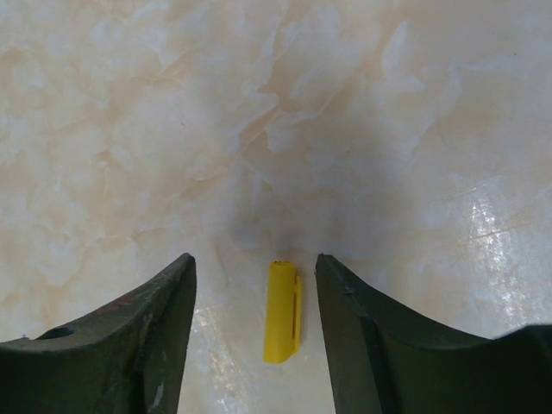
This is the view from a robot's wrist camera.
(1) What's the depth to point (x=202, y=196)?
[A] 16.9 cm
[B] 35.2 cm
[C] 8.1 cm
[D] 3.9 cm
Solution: [A] 16.9 cm
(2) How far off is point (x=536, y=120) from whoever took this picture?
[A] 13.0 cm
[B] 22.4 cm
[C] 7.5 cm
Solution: [A] 13.0 cm
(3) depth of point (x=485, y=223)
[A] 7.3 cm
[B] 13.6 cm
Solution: [B] 13.6 cm
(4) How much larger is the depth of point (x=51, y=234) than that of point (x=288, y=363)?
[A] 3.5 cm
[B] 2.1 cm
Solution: [A] 3.5 cm
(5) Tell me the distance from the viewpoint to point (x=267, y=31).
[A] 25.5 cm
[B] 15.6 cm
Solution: [B] 15.6 cm
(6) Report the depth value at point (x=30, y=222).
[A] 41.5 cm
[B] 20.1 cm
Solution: [B] 20.1 cm
